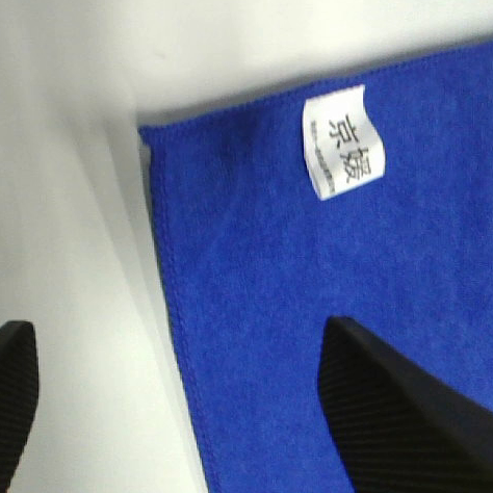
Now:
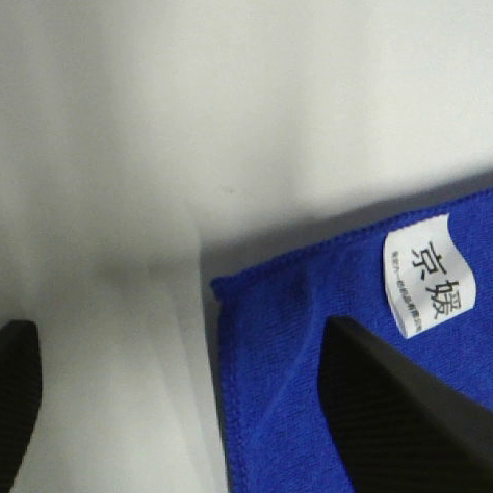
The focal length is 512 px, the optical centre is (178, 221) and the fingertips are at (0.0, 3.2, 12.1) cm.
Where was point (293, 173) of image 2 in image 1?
[222, 41]
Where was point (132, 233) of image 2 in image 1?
[75, 93]
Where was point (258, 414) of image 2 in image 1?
[192, 264]
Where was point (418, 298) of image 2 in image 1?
[332, 163]
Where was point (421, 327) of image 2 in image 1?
[334, 189]
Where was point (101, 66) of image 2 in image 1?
out of view
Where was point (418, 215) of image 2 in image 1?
[333, 85]
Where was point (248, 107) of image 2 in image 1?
out of view
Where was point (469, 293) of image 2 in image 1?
[379, 161]
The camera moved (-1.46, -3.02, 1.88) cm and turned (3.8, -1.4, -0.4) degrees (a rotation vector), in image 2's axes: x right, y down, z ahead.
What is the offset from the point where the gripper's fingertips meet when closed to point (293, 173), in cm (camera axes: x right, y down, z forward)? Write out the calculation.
Match in image 1: (222, 41)
Lens distortion: small
Corrected for the turn = (222, 41) rotated by (-3.8, 1.4, 0.4) degrees = (235, 78)
Shift in y = 78 − 173 = -95 px
Pixels from centre = 78 − 221 = -143 px
Depth = (focal length × move down − pixels from centre × move ahead) / shift = (512 × (-3.02) − (-143) × 1.88) / (-95) = (-1546.24 − (-268.84)) / (-95) = -1277.4 / (-95) = 13.4 cm
Right of the camera = (x − centre x) × depth / focal length = (293 − 178) × 13.4 / 512 = 3.0 cm
Down from the camera = (y − centre y) × depth / focal length = (173 − 221) × 13.4 / 512 = -1.3 cm
Offset = (right, down, depth) − fingertips = (3.0, -1.3, 13.4) − (0.0, 3.2, 12.1) = (3.0, -4.5, 1.3) cm
Between the fingers? no
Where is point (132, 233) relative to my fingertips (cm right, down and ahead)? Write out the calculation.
Match in image 1: (75, 93)
Lens distortion: small
Corrected for the turn = (75, 93) rotated by (-3.8, 1.4, 0.4) degrees = (90, 128)
Shift in y = 128 − 233 = -105 px
Pixels from centre = 128 − 221 = -93 px
Depth = (focal length × move down − pixels from centre × move ahead) / shift = (512 × (-3.02) − (-93) × 1.88) / (-105) = (-1546.24 − (-174.84)) / (-105) = -1371.4 / (-105) = 13.1 cm
Right of the camera = (x − centre x) × depth / focal length = (132 − 178) × 13.1 / 512 = -1.2 cm
Down from the camera = (y − centre y) × depth / focal length = (233 − 221) × 13.1 / 512 = 0.3 cm
Offset = (right, down, depth) − fingertips = (-1.2, 0.3, 13.1) − (0.0, 3.2, 12.1) = (-1.2, -2.9, 1.0) cm
Between the fingers? no
